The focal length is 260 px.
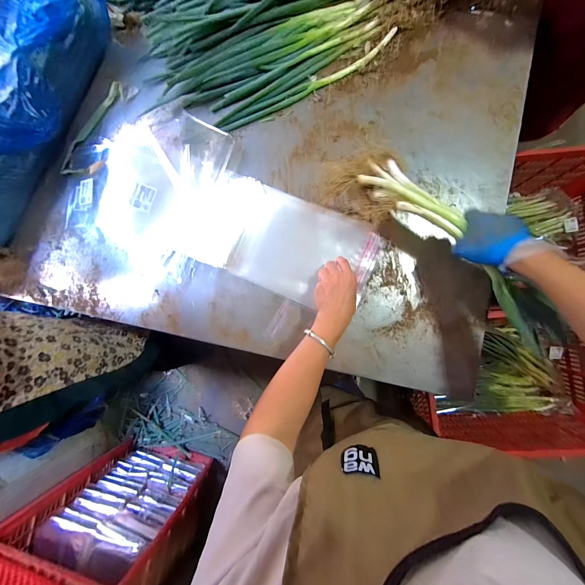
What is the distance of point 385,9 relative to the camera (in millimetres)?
552

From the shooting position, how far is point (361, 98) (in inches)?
22.43

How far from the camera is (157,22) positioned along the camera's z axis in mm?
603

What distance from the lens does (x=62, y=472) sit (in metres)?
1.178

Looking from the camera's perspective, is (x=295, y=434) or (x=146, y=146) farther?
(x=146, y=146)

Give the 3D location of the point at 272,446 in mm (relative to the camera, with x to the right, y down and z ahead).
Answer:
(-25, 190, 323)

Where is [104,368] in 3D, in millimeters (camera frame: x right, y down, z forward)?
(-477, 192, 668)

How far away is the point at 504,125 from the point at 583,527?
653mm

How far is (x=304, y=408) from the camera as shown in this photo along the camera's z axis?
0.395 m

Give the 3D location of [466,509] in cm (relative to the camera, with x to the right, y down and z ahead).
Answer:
(13.7, 17.1, 20.7)

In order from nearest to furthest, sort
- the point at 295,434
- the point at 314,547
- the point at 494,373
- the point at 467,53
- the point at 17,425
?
the point at 314,547 → the point at 295,434 → the point at 17,425 → the point at 467,53 → the point at 494,373

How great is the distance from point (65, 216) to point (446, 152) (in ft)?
2.902

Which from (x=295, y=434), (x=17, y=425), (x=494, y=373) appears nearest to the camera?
(x=295, y=434)

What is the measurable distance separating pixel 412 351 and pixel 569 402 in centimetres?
121.1

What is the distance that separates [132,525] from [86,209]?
1.160m

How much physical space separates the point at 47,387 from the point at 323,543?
0.612 metres

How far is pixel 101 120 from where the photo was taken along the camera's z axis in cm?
64.7

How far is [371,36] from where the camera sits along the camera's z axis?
559 mm

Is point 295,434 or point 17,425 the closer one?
point 295,434

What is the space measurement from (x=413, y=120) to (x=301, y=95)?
0.248 m

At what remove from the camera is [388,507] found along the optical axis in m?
0.222

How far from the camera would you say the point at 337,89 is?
0.575m

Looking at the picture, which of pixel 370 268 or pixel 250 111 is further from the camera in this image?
pixel 250 111
